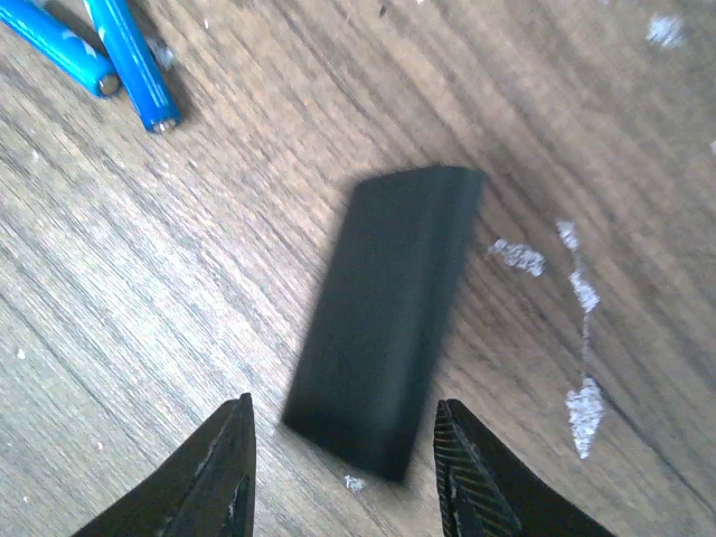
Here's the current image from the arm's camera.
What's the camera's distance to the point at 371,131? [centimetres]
Close to 12.1 centimetres.

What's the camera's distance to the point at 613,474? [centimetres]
Close to 12.7 centimetres.

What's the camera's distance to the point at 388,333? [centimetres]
Close to 12.3 centimetres.

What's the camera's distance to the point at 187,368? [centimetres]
Close to 13.7 centimetres.

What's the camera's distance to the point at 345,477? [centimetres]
Close to 13.6 centimetres.

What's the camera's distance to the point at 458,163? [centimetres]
Close to 12.0 centimetres.

